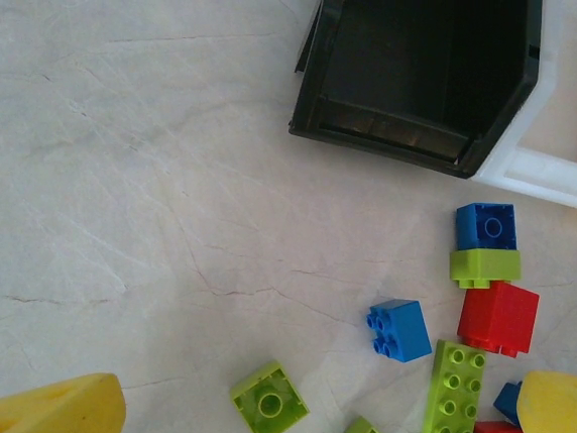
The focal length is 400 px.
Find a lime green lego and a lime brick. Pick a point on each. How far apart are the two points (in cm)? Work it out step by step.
Lime green lego: pixel (269, 404), depth: about 21.6 cm
Lime brick: pixel (458, 368), depth: about 25.5 cm
Gap across the image: about 11.8 cm
Depth gap = 25.5 - 21.6 = 3.9 cm
Straight-line distance = sqrt(gap across the image^2 + depth gap^2) = sqrt(11.8^2 + 3.9^2) = 12.4 cm
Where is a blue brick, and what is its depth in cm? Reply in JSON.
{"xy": [395, 320], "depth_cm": 22.5}
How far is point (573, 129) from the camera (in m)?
0.312
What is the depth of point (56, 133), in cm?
21.9
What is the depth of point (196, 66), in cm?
24.3
